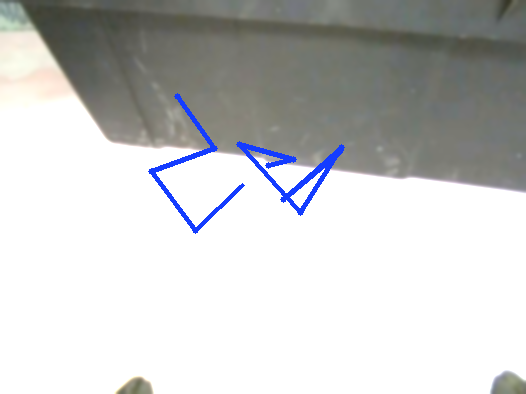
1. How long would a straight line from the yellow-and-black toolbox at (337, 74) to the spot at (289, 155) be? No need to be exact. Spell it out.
Seven centimetres
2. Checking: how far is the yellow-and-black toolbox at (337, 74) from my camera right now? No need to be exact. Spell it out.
Seventeen centimetres
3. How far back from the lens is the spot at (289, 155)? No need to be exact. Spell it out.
Twenty-three centimetres
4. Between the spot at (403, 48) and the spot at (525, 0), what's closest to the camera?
The spot at (525, 0)
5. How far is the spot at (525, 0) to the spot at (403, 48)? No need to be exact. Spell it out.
Five centimetres
